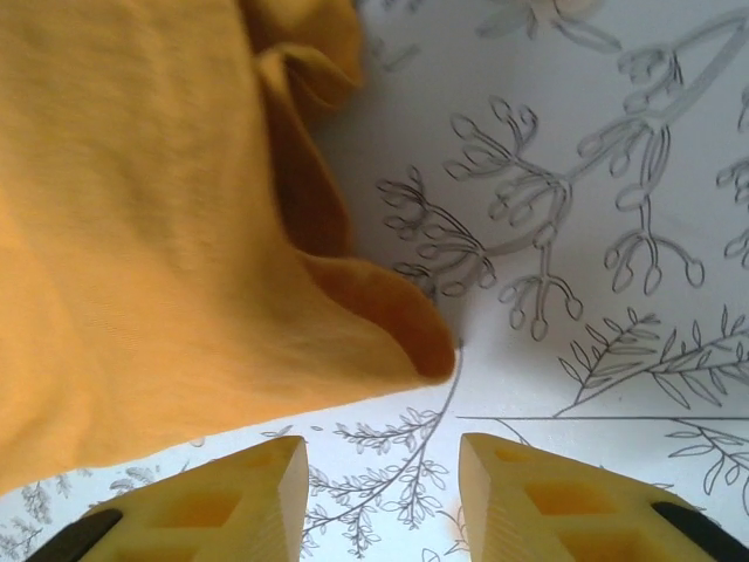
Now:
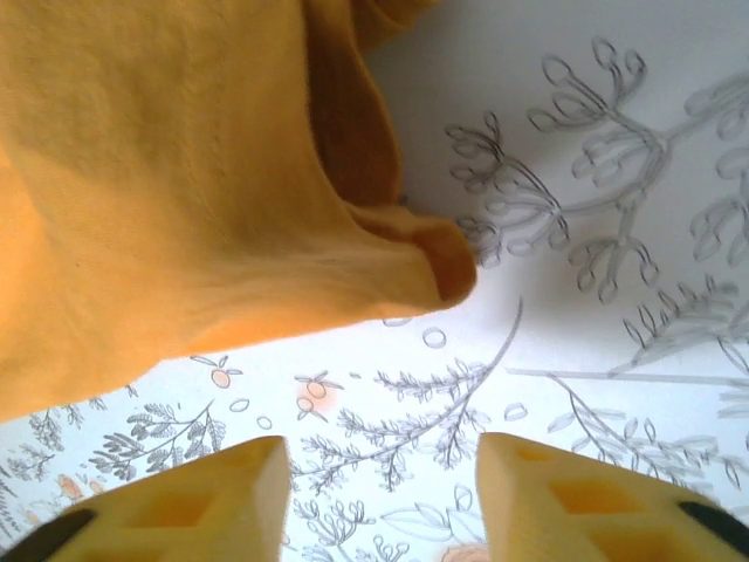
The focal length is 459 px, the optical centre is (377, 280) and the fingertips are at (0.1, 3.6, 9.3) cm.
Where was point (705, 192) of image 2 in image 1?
[610, 226]
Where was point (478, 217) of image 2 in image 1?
[412, 262]
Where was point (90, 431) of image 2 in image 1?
[76, 500]
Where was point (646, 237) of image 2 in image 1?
[565, 272]
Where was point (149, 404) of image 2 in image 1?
[130, 468]
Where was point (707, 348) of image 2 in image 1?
[643, 382]
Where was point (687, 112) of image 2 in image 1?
[580, 155]
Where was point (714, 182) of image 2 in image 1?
[616, 216]
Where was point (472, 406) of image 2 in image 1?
[428, 457]
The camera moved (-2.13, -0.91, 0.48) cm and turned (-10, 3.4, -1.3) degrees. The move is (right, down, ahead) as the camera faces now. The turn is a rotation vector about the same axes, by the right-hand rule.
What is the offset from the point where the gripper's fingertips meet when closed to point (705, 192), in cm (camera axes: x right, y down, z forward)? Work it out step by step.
Same point in image 1: (610, 226)
Lens distortion: small
Corrected for the turn = (610, 226) rotated by (10, -3.4, 1.3) degrees = (586, 150)
Parallax in x = 586 - 705 = -119 px
Pixels from centre = 586 - 377 = 209 px
Depth = (focal length * move right - pixels from centre * move ahead) / parallax = (459 * (-2.13) - 209 * 0.48) / (-119) = (-977.67 - 100.32) / (-119) = -1077.99 / (-119) = 9.1 cm
Right of the camera = (x - centre x) * depth / focal length = (705 - 377) * 9.1 / 459 = 6.5 cm
Down from the camera = (y - centre y) * depth / focal length = (192 - 280) * 9.1 / 459 = -1.7 cm
Offset = (right, down, depth) - fingertips = (6.5, -1.7, 9.1) - (0.1, 3.6, 9.3) = (6.4, -5.3, -0.2) cm
If I closed now, would that point be between the fingertips? no
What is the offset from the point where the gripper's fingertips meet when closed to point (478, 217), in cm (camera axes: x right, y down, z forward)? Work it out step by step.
Same point in image 1: (412, 262)
Lens distortion: small
Corrected for the turn = (412, 262) rotated by (10, -3.4, 1.3) degrees = (386, 181)
Parallax in x = 386 - 478 = -92 px
Pixels from centre = 386 - 377 = 9 px
Depth = (focal length * move right - pixels from centre * move ahead) / parallax = (459 * (-2.13) - 9 * 0.48) / (-92) = (-977.67 - 4.32) / (-92) = -981.99 / (-92) = 10.7 cm
Right of the camera = (x - centre x) * depth / focal length = (478 - 377) * 10.7 / 459 = 2.4 cm
Down from the camera = (y - centre y) * depth / focal length = (217 - 280) * 10.7 / 459 = -1.5 cm
Offset = (right, down, depth) - fingertips = (2.4, -1.5, 10.7) - (0.1, 3.6, 9.3) = (2.3, -5.1, 1.4) cm
If I closed now, would that point be between the fingertips? no
